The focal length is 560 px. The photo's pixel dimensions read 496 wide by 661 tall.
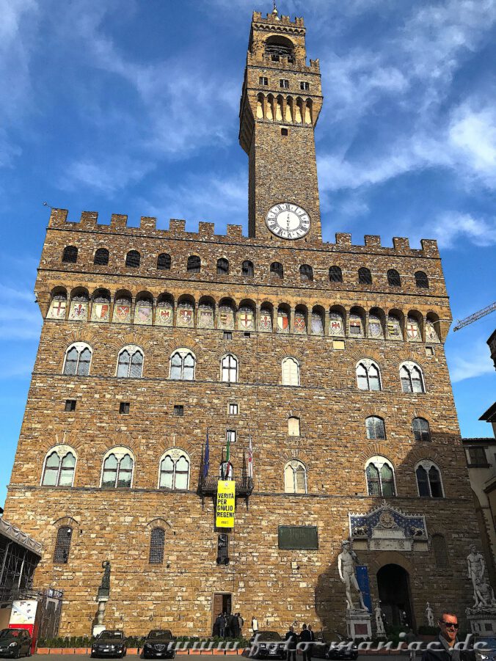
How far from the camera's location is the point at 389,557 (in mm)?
27000

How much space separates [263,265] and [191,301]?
4.70 meters

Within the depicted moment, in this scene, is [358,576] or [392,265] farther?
[392,265]

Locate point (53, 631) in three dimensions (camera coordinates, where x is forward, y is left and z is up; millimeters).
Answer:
(23219, 8028, -12397)

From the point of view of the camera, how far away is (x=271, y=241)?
3366 centimetres

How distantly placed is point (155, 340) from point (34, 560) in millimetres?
11903

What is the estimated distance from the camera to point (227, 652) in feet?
71.5

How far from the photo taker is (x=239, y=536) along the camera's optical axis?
26359mm

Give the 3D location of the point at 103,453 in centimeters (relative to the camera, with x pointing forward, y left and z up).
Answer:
(2736, 700, -599)

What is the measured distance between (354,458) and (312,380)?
4.64m

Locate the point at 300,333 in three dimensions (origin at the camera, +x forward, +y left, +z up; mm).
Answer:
(31766, -2958, -165)

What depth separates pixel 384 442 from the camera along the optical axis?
96.9 feet

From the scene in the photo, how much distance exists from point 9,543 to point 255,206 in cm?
2284

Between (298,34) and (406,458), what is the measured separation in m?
31.7

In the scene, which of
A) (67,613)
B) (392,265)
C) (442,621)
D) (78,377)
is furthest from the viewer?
(392,265)

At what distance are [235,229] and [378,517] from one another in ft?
58.4

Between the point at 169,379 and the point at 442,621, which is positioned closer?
the point at 442,621

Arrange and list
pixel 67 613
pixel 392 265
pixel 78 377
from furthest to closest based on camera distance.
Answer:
pixel 392 265 > pixel 78 377 > pixel 67 613

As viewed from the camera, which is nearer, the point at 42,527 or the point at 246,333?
the point at 42,527

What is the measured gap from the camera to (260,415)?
29.2 m

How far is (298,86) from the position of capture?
39.2 metres

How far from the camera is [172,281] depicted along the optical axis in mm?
31609

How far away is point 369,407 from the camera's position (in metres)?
30.3
